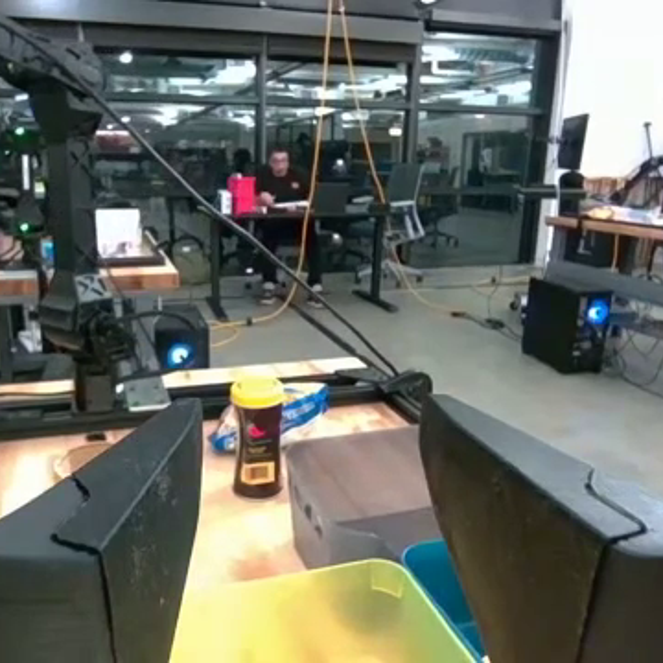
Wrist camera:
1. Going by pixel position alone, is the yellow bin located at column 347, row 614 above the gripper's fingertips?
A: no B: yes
A
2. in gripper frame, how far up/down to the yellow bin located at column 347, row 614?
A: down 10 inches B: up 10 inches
A
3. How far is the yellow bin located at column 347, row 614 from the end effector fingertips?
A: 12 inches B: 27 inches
A
